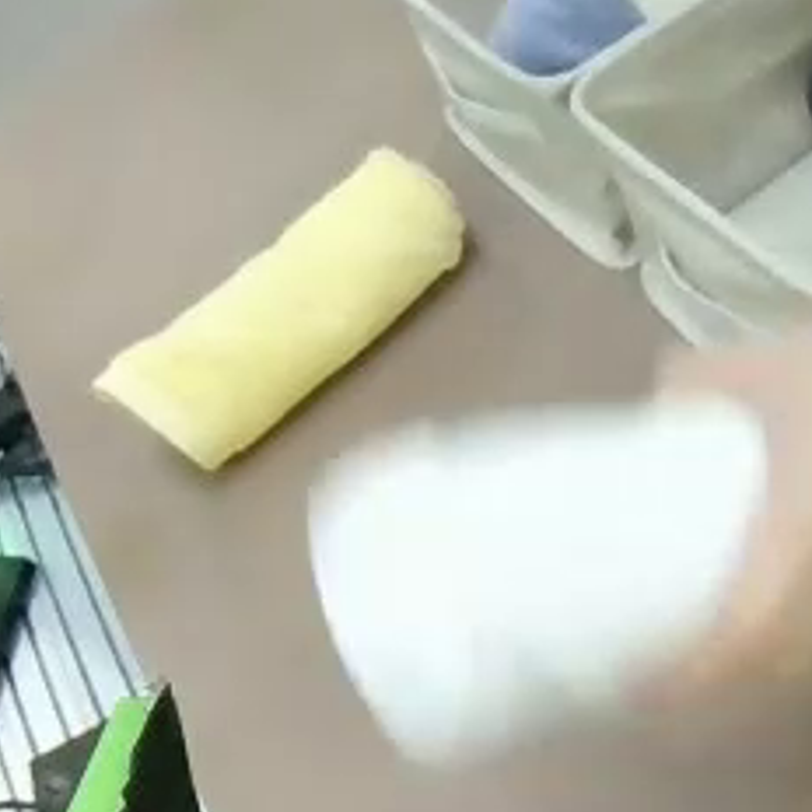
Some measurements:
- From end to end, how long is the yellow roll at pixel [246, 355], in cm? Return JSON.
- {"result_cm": 21.5}
